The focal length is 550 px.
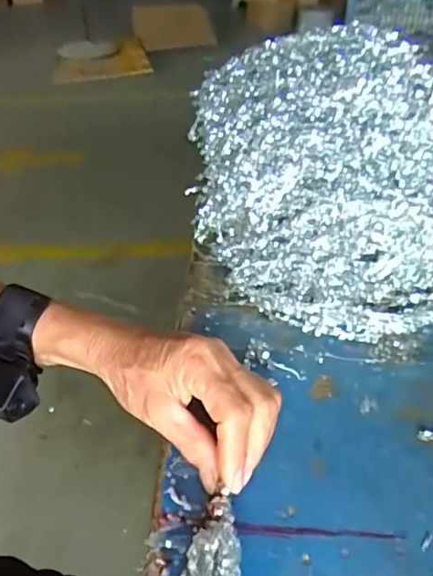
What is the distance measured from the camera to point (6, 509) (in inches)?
40.95

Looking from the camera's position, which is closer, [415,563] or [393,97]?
[415,563]

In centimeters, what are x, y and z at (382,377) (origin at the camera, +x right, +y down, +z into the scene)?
(11.8, 6.4, 38.9)

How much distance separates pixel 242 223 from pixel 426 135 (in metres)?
0.161

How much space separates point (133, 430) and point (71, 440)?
0.140 m

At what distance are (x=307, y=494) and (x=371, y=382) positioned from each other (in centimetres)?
10.8

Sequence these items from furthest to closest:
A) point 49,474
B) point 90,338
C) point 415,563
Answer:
point 49,474 → point 90,338 → point 415,563

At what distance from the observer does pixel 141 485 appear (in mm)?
1110

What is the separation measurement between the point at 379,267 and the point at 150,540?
270mm

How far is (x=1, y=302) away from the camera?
0.366m

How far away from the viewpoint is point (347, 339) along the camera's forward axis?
420mm

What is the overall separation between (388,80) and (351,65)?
0.036 m

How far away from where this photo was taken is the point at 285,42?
471mm

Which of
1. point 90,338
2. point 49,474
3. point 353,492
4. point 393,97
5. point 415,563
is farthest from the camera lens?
point 49,474

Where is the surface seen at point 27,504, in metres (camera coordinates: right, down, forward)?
(-0.373, 0.428, 1.053)

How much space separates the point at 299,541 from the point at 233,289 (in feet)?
0.728

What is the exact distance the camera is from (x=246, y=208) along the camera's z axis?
1.455 feet

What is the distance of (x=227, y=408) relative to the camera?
0.297m

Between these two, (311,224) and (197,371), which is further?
(311,224)

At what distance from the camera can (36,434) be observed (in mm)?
1212

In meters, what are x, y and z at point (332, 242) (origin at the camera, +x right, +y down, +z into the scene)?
(0.089, -0.035, 0.423)

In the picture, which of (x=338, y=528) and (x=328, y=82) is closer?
(x=338, y=528)

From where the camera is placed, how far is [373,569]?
0.913 ft
